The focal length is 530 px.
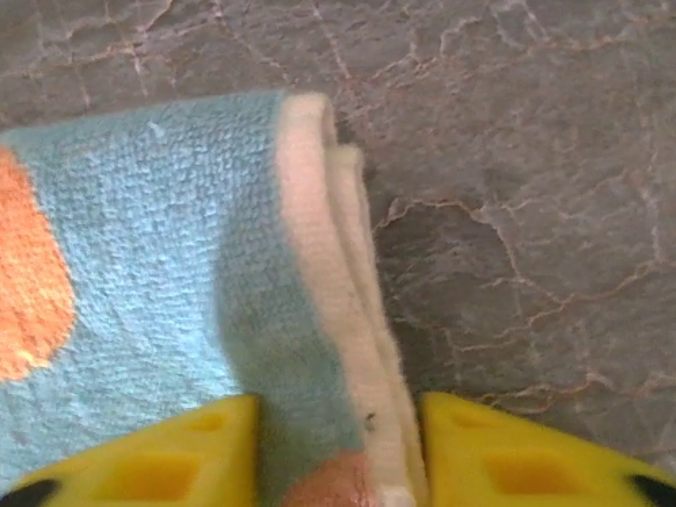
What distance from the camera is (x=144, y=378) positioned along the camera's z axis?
9.3 cm

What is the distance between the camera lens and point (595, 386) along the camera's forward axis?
3.58 inches

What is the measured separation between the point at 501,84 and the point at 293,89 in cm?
3.7

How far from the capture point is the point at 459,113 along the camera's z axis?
91 millimetres

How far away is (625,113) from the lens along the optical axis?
0.087m

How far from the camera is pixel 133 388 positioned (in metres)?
0.094

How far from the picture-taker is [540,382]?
92 millimetres

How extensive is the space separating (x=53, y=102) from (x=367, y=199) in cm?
6.5

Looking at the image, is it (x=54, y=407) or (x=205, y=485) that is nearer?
(x=205, y=485)

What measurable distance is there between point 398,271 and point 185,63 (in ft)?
0.183

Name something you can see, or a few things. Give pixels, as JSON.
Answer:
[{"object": "towel", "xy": [129, 212]}]

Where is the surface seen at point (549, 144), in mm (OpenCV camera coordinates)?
(36, -19, 89)

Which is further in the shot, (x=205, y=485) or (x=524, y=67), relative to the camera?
(x=524, y=67)

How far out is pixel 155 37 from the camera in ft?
0.325

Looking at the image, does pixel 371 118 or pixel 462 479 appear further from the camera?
pixel 371 118

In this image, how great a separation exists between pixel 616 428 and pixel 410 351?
1.44 inches

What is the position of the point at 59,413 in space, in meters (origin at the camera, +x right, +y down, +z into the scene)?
(-0.050, 0.029, 0.097)

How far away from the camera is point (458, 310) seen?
0.307ft
